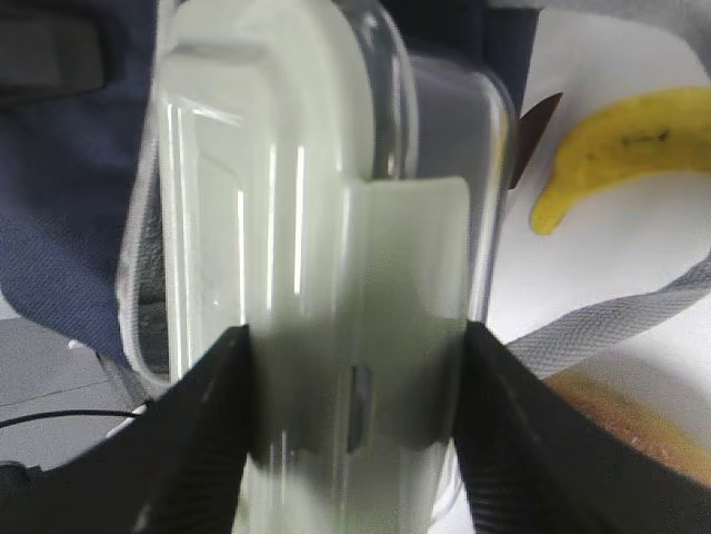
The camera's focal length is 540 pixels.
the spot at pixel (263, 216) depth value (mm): 98
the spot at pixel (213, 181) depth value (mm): 116
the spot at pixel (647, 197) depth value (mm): 261
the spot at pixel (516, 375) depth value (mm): 93
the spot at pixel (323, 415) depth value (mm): 96
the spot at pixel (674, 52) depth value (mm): 251
